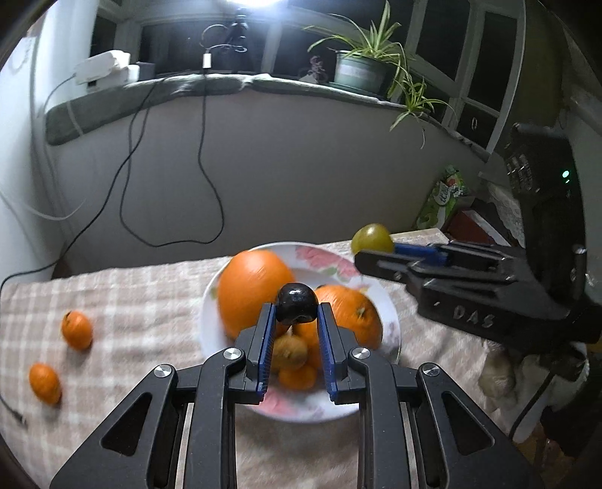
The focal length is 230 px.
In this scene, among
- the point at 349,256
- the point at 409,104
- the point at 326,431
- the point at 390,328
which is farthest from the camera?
the point at 409,104

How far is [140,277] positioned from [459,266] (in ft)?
1.017

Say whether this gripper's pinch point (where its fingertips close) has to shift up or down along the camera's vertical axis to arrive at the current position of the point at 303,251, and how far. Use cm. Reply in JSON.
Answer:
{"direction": "up", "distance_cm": 3.3}

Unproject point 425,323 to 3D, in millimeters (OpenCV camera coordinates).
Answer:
(157, 89, 241)

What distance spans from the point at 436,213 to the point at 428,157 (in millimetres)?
233

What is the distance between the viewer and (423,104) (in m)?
0.361

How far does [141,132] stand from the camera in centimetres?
31.8

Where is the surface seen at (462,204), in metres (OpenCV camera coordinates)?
(0.639, -0.177, 0.717)

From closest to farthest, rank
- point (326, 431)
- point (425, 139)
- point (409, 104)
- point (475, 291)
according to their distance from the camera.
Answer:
point (475, 291) < point (326, 431) < point (409, 104) < point (425, 139)

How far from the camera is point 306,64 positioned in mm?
897

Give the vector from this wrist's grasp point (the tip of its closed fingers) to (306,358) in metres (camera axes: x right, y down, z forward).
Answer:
(0.007, 0.041, 0.020)

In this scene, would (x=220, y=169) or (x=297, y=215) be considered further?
(x=297, y=215)

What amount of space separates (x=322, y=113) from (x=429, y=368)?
50.5 cm

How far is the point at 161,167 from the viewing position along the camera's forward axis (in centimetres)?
38.6

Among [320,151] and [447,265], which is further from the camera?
[320,151]

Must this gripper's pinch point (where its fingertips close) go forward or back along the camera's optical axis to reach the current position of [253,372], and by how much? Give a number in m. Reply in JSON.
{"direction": "back", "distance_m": 0.058}

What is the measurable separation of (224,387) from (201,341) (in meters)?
0.109

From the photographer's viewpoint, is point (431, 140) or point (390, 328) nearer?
point (390, 328)

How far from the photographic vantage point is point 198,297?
219mm

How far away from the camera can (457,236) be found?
72.8 cm

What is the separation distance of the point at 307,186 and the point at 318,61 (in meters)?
0.850

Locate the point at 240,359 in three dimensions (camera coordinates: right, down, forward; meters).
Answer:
(-0.020, 0.039, 0.075)

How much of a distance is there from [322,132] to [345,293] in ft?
1.385

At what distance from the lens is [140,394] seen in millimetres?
50

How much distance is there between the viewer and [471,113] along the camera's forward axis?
4.451 ft

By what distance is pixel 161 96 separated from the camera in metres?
0.286

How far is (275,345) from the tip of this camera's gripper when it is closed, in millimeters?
37
